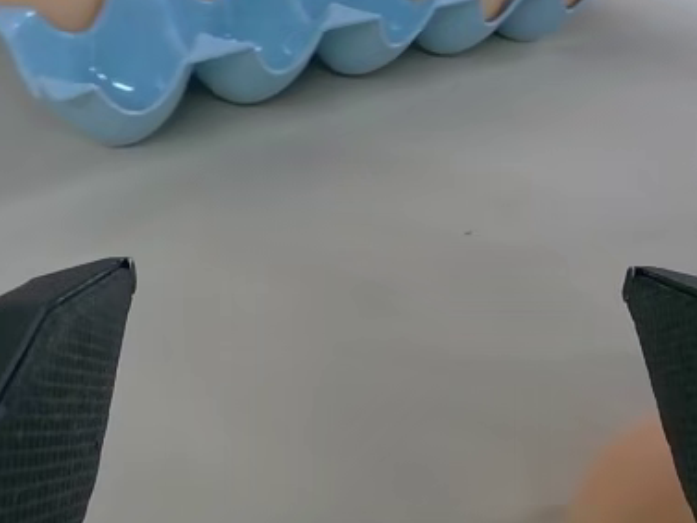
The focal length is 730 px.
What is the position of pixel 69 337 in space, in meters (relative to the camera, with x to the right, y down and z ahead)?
(-0.030, 0.008, 0.078)

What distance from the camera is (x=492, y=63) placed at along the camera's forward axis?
28.9 cm

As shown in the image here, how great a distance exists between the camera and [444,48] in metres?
0.279

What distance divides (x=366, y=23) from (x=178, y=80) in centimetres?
6.8

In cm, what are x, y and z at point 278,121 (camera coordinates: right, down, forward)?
(-2.3, -4.7, 24.0)

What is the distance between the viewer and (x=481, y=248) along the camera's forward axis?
20.1cm

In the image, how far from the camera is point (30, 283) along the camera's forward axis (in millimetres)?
83

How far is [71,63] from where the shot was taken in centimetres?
21.5

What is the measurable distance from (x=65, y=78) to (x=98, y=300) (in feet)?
0.486

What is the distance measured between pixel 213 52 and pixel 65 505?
15.1cm

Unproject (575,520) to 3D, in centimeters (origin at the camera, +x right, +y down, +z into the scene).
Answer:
(4.2, 4.9, 13.9)

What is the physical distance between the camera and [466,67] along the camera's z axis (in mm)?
284

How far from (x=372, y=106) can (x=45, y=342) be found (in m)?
0.196

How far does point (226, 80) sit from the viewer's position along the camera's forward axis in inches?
8.85

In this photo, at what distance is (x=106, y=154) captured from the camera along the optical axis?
21.7 cm

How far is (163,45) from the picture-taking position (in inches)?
8.70
